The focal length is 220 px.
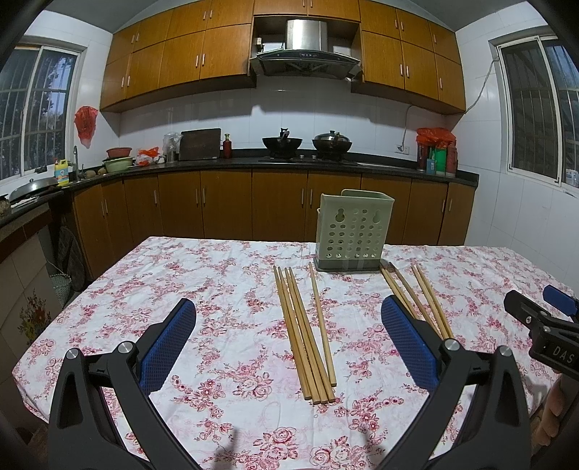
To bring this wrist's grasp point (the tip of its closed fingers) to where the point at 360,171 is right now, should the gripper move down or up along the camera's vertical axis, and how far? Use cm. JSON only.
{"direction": "up", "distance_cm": 48.5}

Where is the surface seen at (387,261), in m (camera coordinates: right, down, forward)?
(0.220, 0.060, 0.460)

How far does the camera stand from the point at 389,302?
106 mm

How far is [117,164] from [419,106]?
315.0 cm

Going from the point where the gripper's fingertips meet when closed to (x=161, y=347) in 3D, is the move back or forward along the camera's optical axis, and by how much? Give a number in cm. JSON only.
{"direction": "back", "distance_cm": 5.8}

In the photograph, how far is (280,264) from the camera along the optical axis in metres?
0.437

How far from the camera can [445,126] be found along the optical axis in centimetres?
181.7

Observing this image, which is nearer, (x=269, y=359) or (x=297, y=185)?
(x=269, y=359)

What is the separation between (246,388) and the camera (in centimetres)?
18.4

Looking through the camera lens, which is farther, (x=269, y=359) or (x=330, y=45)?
(x=330, y=45)

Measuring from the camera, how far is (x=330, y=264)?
416 millimetres

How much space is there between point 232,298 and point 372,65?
197.6 cm

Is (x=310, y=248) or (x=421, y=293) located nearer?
(x=421, y=293)

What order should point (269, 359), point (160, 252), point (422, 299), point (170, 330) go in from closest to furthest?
point (170, 330) < point (269, 359) < point (422, 299) < point (160, 252)

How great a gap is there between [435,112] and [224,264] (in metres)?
2.595

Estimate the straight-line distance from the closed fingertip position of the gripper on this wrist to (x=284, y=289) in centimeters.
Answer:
23.0

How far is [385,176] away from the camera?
4.895ft

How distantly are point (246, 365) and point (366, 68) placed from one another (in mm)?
2018

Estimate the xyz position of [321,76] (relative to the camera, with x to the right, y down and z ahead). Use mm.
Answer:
(303, -1477, 1681)

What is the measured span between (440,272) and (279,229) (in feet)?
4.249

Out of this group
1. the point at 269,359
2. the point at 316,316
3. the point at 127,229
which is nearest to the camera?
the point at 269,359

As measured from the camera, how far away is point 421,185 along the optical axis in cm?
150.3

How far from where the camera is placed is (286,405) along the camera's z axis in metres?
0.167

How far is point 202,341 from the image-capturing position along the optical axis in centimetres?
23.8

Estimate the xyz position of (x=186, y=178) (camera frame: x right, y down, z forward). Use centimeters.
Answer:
(-76.0, -42.0, 149.4)

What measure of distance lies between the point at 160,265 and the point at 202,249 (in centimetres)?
11.0

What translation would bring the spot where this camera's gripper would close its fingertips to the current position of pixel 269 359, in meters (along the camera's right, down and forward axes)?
(-0.022, 0.106, 0.093)
